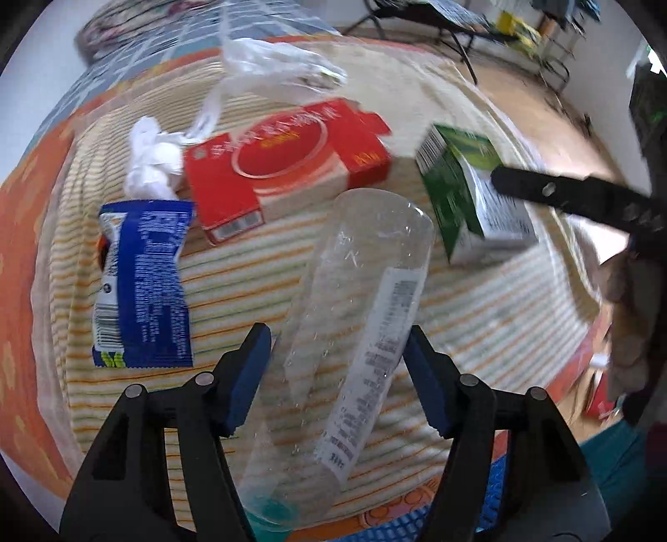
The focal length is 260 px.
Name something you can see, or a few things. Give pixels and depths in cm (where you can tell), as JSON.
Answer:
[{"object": "blue snack wrapper", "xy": [141, 284], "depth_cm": 10.7}, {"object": "crumpled white tissue", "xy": [152, 166], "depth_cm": 12.4}, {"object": "clear plastic bottle", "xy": [354, 300]}, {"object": "striped blanket", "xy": [479, 316], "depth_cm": 15.6}]

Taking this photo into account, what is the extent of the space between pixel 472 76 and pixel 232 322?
58.19 inches

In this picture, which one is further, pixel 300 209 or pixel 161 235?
pixel 300 209

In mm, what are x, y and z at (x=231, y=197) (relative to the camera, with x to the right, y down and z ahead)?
(-61, -39, 141)

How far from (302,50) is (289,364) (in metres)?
0.29

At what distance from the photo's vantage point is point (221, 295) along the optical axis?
14.1 centimetres

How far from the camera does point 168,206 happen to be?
12.6 cm

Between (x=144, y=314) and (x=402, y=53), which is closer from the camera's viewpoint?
(x=144, y=314)

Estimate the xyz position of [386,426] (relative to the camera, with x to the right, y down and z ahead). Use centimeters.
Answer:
(3.0, 9.5, 12.5)

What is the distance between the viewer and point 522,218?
0.473ft

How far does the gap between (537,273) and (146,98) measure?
47.5 cm

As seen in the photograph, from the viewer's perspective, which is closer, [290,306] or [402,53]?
[290,306]

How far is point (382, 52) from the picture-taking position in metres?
0.30

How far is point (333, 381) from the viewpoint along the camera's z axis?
0.432 ft

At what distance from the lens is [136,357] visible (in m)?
0.10

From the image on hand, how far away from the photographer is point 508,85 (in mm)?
1097

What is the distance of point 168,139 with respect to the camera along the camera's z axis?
13.9 cm

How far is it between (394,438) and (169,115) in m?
0.34
